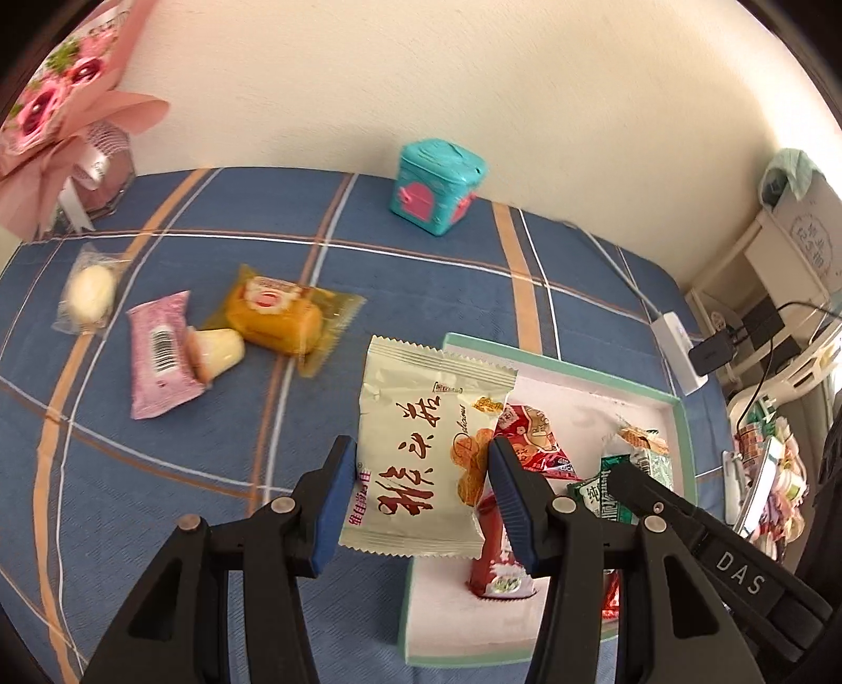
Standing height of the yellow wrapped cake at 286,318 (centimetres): 4.6
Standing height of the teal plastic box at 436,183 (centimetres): 8.3
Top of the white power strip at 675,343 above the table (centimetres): 2.7
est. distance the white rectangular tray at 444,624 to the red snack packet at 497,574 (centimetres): 5.4
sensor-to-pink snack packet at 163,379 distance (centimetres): 17.0
